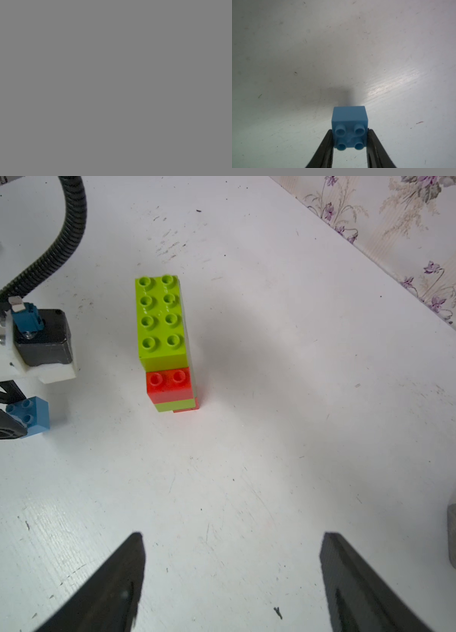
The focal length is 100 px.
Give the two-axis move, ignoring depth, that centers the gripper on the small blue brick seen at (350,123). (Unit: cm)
left by 0.1 and up by 1.8
